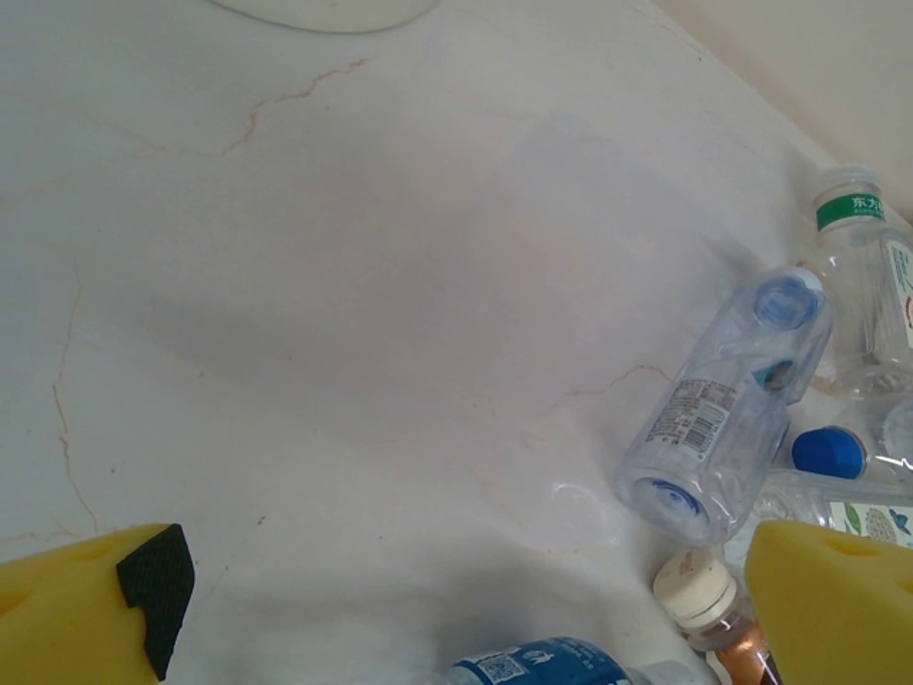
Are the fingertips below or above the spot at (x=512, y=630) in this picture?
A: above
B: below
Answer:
A
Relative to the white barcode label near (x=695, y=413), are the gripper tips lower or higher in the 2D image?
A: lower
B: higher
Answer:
A
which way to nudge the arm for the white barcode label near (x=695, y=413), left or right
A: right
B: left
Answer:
A
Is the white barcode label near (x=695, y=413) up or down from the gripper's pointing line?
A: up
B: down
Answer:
B
